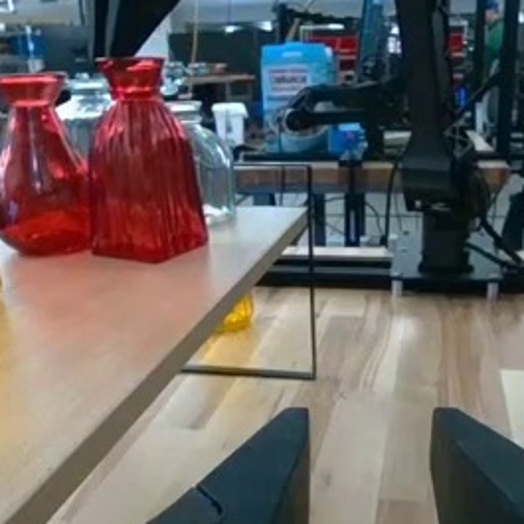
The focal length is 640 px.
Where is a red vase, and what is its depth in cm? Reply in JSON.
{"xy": [143, 174], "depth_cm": 35.7}
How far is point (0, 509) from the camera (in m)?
0.158
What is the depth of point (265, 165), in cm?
189.0
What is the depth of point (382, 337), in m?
0.630
